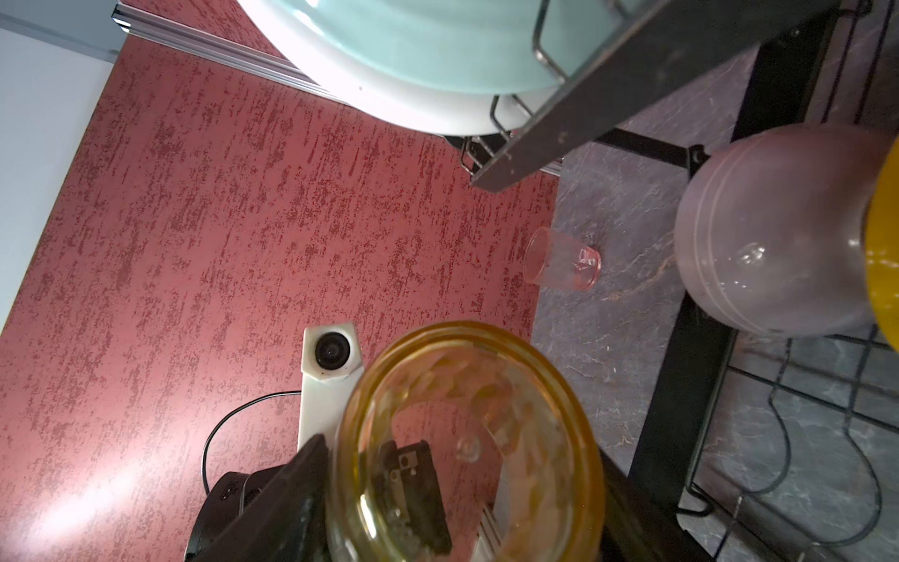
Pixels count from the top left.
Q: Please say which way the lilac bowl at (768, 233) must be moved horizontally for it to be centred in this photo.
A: left
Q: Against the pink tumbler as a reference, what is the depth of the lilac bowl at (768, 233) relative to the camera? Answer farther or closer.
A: closer
